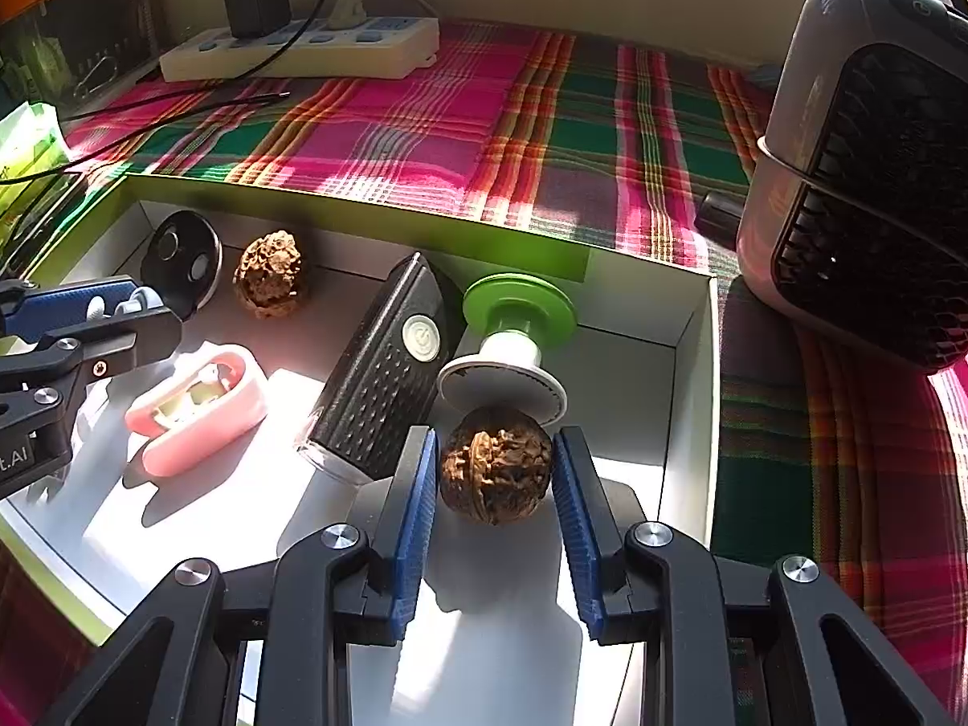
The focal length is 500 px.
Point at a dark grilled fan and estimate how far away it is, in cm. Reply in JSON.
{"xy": [852, 255], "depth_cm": 13.0}
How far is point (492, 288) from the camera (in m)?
0.136
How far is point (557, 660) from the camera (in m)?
0.099
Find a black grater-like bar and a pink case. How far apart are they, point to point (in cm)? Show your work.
Black grater-like bar: pixel (379, 389), depth ≈ 12.2 cm
Pink case: pixel (222, 418), depth ≈ 12.7 cm
Offset across the image ≈ 5.2 cm
Depth offset = 12.7 - 12.2 = 0.5 cm
Distance = sqrt(offset across the image^2 + depth offset^2) = sqrt(5.2^2 + 0.5^2) = 5.2 cm
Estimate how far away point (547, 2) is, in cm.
36.6
